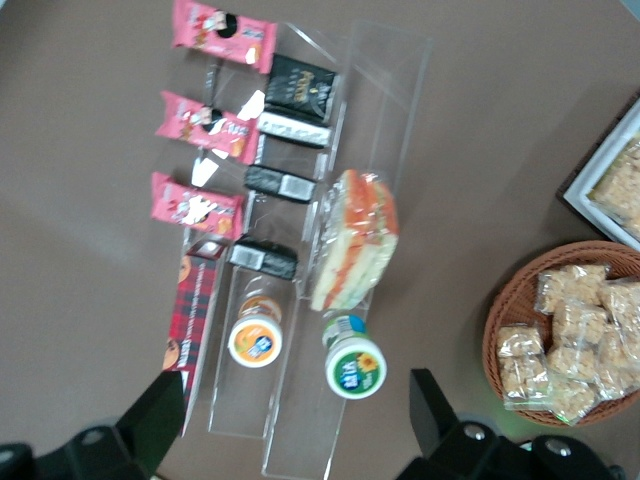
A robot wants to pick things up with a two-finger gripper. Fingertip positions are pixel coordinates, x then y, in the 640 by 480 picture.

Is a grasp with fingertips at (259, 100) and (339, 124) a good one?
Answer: Yes

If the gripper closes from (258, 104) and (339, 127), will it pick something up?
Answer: Yes

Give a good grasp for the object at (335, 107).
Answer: [[260, 93], [341, 116]]

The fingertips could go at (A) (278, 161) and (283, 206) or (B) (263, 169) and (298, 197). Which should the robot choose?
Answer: A

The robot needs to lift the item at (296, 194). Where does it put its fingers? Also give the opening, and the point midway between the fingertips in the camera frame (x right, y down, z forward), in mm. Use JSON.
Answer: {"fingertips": [[275, 205], [287, 161]], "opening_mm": 51, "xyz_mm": [-48, -63, 428]}

